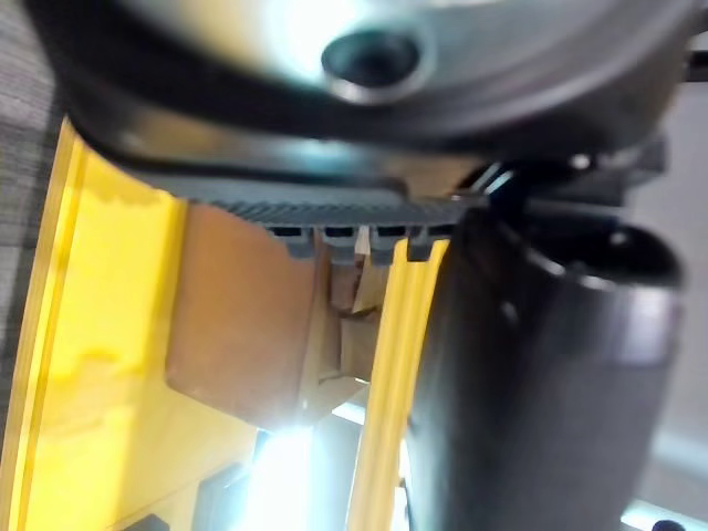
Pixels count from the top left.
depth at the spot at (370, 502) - 9.3 inches.
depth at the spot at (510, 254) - 1.9 inches.
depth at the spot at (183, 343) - 24.3 inches.
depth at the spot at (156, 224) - 21.9 inches.
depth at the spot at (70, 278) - 18.1 inches.
